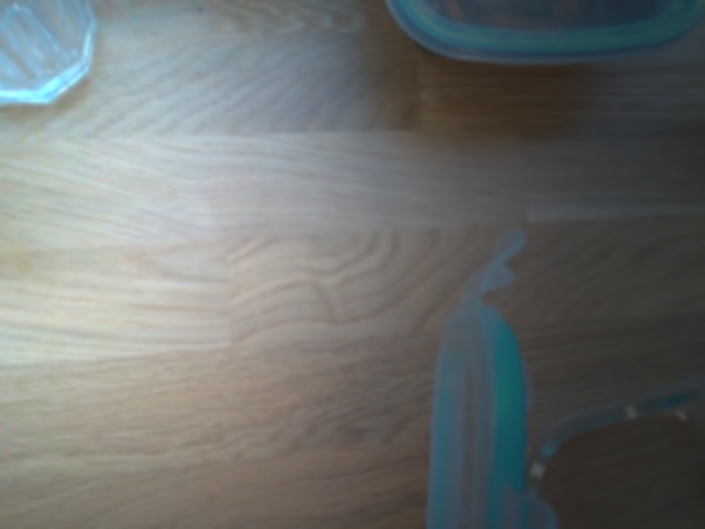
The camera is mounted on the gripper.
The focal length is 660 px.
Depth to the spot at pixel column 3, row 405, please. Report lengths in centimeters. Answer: 29.0cm
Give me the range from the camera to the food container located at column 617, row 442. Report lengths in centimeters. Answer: 32.5cm
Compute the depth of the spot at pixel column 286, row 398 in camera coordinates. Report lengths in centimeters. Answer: 30.7cm
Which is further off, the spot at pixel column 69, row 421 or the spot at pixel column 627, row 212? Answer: the spot at pixel column 627, row 212
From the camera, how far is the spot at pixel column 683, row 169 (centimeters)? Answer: 35.1cm
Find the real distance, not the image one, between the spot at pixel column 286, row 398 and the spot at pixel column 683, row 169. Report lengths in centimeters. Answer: 23.7cm
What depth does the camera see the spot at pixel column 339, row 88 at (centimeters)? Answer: 33.1cm
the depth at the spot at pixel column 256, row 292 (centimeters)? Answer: 31.2cm
